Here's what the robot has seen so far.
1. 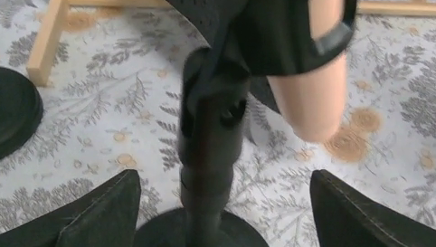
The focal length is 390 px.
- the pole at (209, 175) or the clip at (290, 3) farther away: The pole
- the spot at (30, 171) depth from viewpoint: 30.9 cm
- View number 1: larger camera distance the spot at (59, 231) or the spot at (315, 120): The spot at (315, 120)
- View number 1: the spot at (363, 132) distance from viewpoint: 36.5 cm
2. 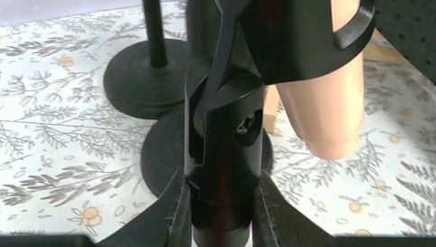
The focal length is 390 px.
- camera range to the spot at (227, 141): 11.0 cm
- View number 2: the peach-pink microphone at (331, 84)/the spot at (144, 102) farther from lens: The spot at (144, 102)
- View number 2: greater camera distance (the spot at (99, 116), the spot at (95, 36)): The spot at (95, 36)
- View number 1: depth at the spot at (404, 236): 8.0 cm
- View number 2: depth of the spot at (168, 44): 41.4 cm
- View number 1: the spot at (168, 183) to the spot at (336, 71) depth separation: 16.4 cm
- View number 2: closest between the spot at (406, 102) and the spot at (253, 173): The spot at (253, 173)
